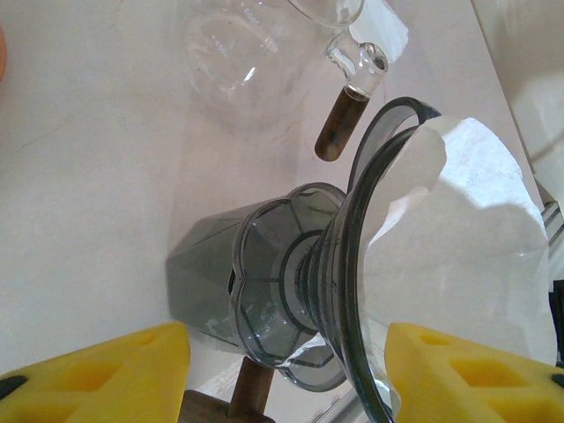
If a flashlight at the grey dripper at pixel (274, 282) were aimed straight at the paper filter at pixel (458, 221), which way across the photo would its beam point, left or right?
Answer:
right
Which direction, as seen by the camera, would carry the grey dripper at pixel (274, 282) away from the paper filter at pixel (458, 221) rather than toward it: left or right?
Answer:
left
